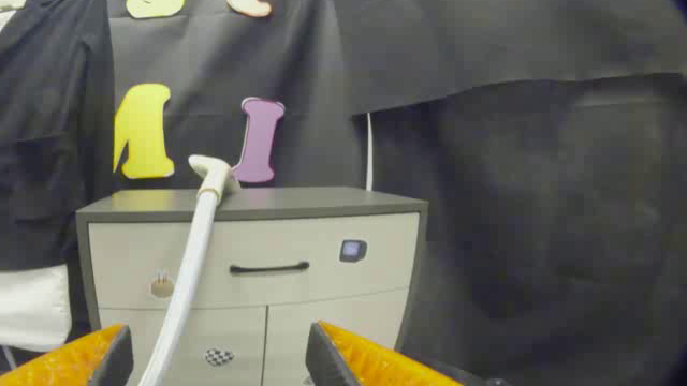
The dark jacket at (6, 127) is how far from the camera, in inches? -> 13.6 inches.
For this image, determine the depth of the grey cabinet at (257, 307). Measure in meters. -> 0.471 meters.
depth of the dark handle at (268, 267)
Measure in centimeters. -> 47.3 centimeters.
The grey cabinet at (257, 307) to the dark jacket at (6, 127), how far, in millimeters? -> 513 millimeters.
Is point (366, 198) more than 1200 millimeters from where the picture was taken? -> No.
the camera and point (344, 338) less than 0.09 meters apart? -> No.
